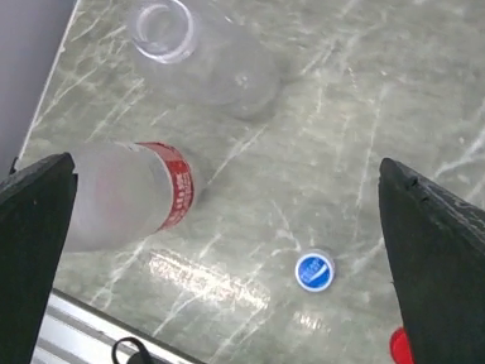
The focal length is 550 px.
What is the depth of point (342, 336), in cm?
42.7
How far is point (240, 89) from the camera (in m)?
0.35
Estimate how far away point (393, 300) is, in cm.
42.2
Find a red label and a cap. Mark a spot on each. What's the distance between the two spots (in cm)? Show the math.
Red label: pixel (169, 154), depth ~ 39.4 cm
Cap: pixel (315, 268), depth ~ 42.0 cm
Difference in the image plane ~ 14.1 cm
Depth difference = 42.0 - 39.4 = 2.6 cm
Distance = sqrt(difference in the image plane**2 + depth difference**2) = sqrt(14.1**2 + 2.6**2) = 14.3 cm
